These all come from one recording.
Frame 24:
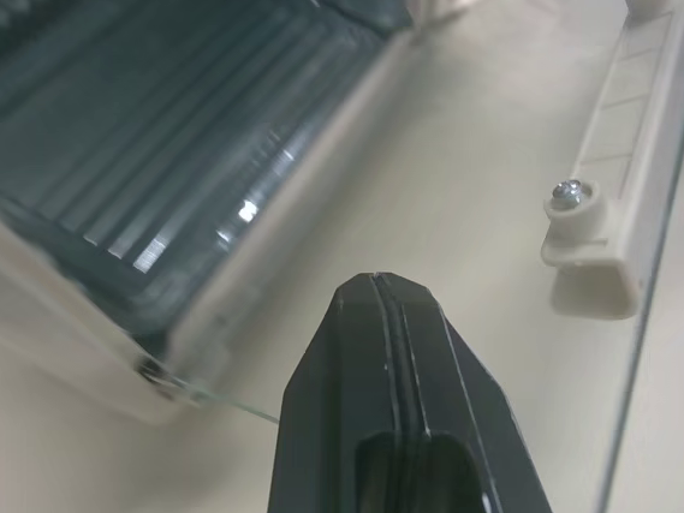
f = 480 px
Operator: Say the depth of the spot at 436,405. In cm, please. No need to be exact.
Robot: 6 cm
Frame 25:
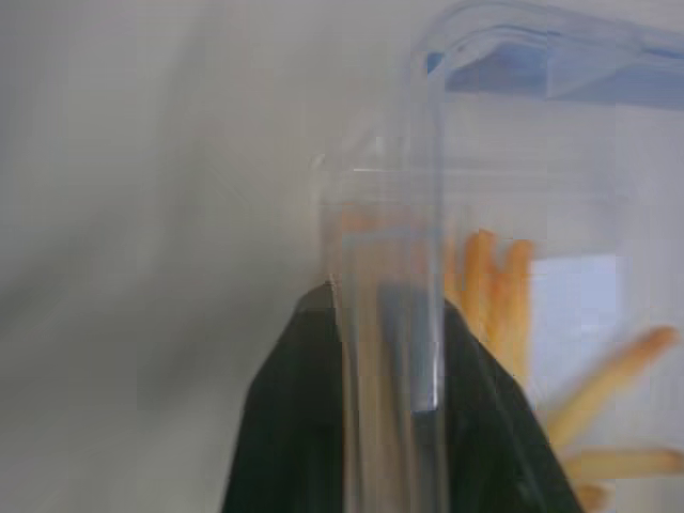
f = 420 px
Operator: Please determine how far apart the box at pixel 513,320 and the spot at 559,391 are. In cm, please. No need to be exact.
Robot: 3 cm
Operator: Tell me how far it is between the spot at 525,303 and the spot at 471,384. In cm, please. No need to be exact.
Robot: 8 cm
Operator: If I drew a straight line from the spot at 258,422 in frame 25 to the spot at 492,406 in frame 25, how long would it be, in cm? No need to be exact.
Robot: 4 cm
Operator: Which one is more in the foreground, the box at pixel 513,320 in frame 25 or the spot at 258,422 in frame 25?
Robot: the spot at 258,422 in frame 25
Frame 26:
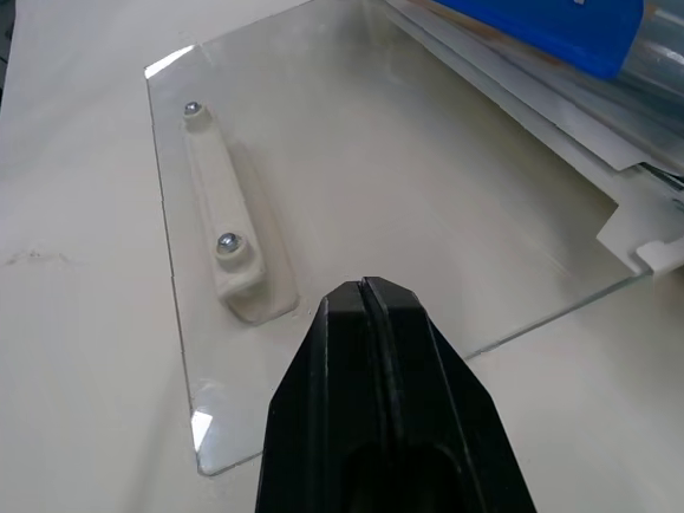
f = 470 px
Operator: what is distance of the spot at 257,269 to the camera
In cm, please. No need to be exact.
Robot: 16 cm
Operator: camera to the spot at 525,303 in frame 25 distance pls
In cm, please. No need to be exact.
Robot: 14 cm
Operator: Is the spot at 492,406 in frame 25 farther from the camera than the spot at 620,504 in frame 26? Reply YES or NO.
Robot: NO
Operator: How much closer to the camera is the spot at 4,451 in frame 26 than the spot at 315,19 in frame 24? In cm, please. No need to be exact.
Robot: 12 cm
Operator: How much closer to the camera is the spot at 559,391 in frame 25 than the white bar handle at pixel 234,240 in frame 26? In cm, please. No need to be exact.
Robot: 2 cm
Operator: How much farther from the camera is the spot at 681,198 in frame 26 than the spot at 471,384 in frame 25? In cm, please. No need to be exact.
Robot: 5 cm
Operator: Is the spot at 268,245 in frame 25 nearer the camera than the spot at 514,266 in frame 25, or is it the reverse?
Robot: the spot at 268,245 in frame 25
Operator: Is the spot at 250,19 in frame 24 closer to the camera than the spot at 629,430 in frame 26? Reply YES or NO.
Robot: NO
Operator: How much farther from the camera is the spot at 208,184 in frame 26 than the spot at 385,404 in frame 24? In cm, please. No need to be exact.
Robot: 13 cm
